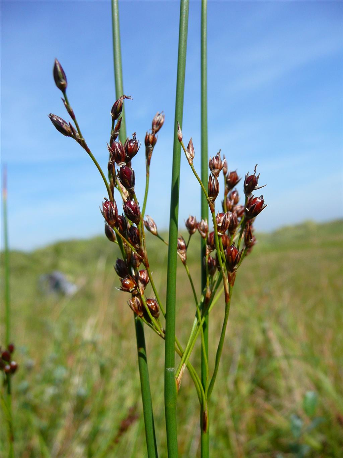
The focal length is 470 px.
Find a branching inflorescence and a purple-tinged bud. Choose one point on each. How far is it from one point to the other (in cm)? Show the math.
Branching inflorescence: pixel (134, 235), depth ~ 6.9 cm
Purple-tinged bud: pixel (212, 189), depth ~ 7.0 cm
Gap in the image plane ~ 1.3 cm
Depth gap = 7.0 - 6.9 = 0.1 cm
Total distance = sqrt(gap in the image plane**2 + depth gap**2) = sqrt(1.3**2 + 0.1**2) = 1.3 cm
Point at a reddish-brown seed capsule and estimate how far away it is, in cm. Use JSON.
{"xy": [59, 76], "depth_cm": 6.7}
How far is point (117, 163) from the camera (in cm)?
6.8
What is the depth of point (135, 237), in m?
0.07
